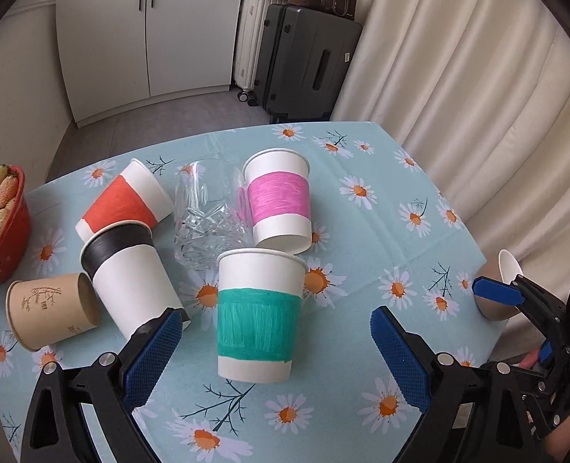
Which is nearer to us in this shot, the spot at pixel (x=422, y=201) or the spot at pixel (x=268, y=390)?
The spot at pixel (x=268, y=390)

Along the viewing direction, how far away is the spot at pixel (x=221, y=437), in inches? A rough figure will do. Spell it out.
Five inches

Let me know the depth of the spot at pixel (x=447, y=269). In inches, please. A rough figure will do. Spell it out.
Eleven inches

what is distance of the spot at pixel (x=335, y=191) to the camera
In inches, please. A rough figure will do. Spell it out.
Thirteen inches

I need the actual distance from the spot at pixel (x=335, y=191) to the spot at pixel (x=447, y=269), not the on-screen one. In inches, please. A rough figure will do. Spell it out.
Eight inches

Which is the more distant of the spot at pixel (x=176, y=296) and the spot at pixel (x=280, y=40)?
The spot at pixel (x=280, y=40)

